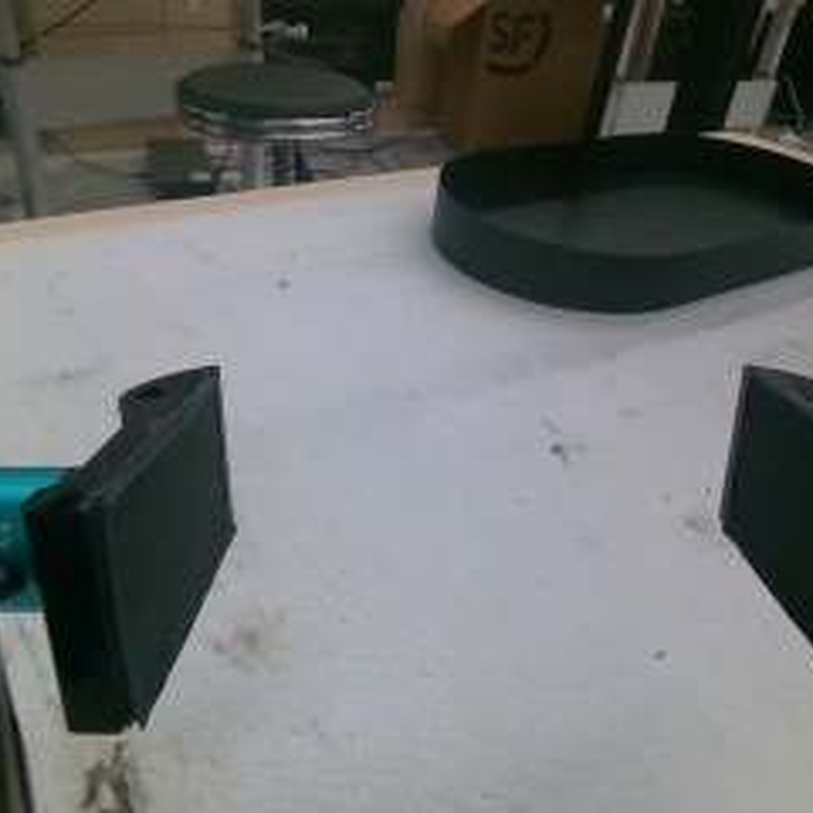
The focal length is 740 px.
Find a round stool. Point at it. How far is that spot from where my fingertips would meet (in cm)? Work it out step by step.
Where the fingertips would meet: pixel (476, 455), depth ≈ 11.4 cm
Round stool: pixel (252, 103), depth ≈ 105.9 cm
Ahead = object depth − fingertip depth = 105.9 − 11.4 = 94.5 cm
Right of the fingertips ≈ -24.2 cm
Down from the fingertips ≈ -44.6 cm
Straight-line distance = √(ahead² + right² + down²) = √(94.5² + (-24.2)² + (-44.6)²) = 107.3 cm
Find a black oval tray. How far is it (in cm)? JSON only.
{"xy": [635, 225], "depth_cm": 45.3}
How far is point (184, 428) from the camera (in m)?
0.09
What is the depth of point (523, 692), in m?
0.18
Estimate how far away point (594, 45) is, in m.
2.48
